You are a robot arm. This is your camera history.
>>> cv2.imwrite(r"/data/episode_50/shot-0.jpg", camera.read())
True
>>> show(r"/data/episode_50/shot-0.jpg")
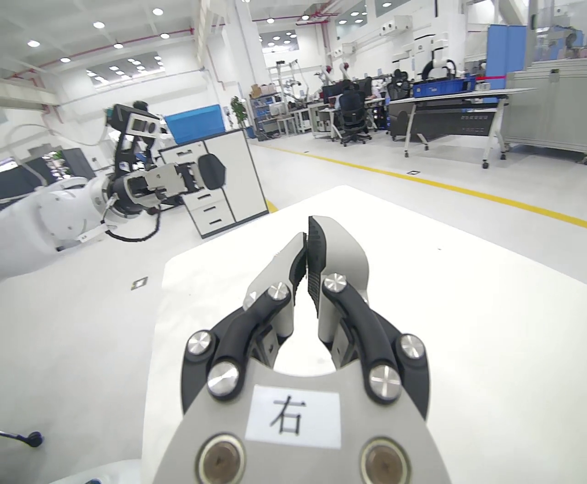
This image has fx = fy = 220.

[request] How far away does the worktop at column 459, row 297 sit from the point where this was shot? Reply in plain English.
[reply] As far as I can tell, the worktop at column 459, row 297 is 0.9 ft from the camera.
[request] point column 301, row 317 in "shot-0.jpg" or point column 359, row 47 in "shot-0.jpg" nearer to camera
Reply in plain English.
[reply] Between point column 301, row 317 in "shot-0.jpg" and point column 359, row 47 in "shot-0.jpg", the one closer to the camera is point column 301, row 317 in "shot-0.jpg".
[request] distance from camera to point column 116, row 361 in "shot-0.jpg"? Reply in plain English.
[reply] Point column 116, row 361 in "shot-0.jpg" lies at roughly 4.2 ft from the camera.
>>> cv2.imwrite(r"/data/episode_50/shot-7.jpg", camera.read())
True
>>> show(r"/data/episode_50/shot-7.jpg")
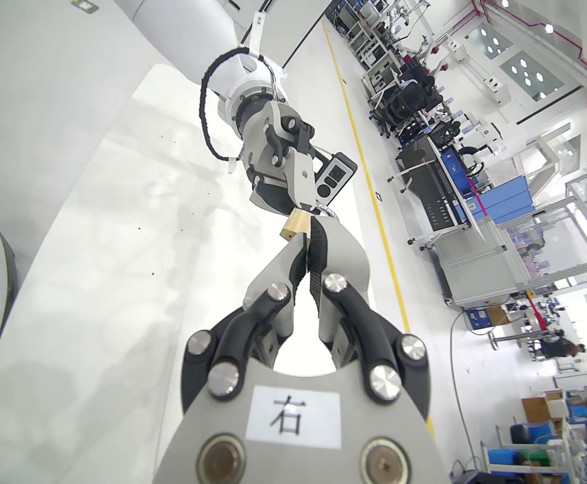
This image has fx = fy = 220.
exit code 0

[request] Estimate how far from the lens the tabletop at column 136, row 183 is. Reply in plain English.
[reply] The distance between the lens and the tabletop at column 136, row 183 is 1.0 ft.
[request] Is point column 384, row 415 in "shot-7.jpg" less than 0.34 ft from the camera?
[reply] Yes.
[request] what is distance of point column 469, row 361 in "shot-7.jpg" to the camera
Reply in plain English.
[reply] From where the picture was taken, point column 469, row 361 in "shot-7.jpg" is about 6.9 ft away.
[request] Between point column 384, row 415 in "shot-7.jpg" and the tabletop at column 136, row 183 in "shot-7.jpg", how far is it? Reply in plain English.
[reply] Straight-line distance, the tabletop at column 136, row 183 in "shot-7.jpg" to point column 384, row 415 in "shot-7.jpg": 1.3 ft.
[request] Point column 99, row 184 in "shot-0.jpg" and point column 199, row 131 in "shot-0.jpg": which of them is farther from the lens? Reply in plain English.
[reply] Of the pair point column 99, row 184 in "shot-0.jpg" and point column 199, row 131 in "shot-0.jpg", the one farther out is point column 199, row 131 in "shot-0.jpg".
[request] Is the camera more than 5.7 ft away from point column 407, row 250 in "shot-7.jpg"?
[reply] Yes.
